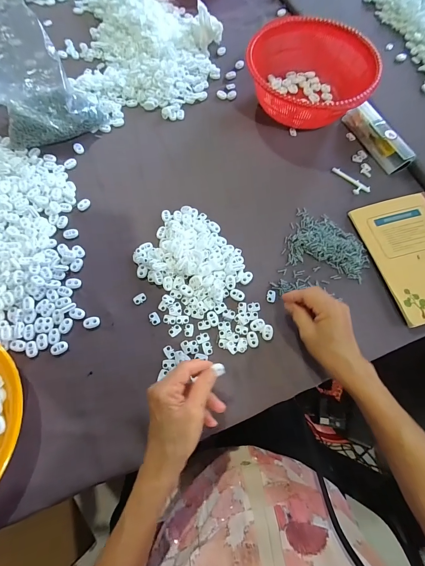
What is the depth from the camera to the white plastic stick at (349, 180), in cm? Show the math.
Opposite edges: (331, 170), (369, 192)
Real span parallel to the image plane ≈ 7.9 cm
Span in the image = √((369 − 331)² + (192 − 170)²) = 44 px
Focal length ≈ 290 px
Depth = focal length × real span / span in the image = 290 × 7.9 / 44 = 52.1 cm
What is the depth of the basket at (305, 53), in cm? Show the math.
Opposite edges: (246, 63), (382, 63)
Real span parallel to the image plane ≈ 25.7 cm
Span in the image = 382 − 246 = 136 px
Depth = focal length × real span / span in the image = 290 × 25.7 / 136 = 54.8 cm
